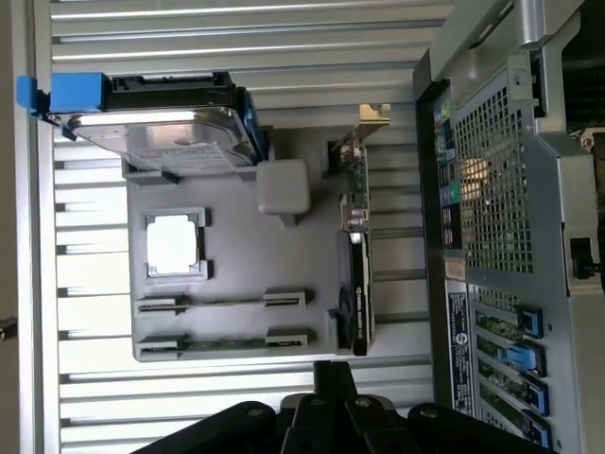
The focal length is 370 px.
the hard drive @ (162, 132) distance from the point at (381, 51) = 24.1 centimeters
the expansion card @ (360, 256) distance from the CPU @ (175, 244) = 16.5 centimeters
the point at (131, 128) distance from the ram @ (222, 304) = 17.4 centimeters
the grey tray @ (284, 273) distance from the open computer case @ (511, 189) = 19.5 centimeters
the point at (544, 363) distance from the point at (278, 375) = 21.9 centimeters
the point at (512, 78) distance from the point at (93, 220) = 35.2 centimeters
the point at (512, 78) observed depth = 19.6 centimeters
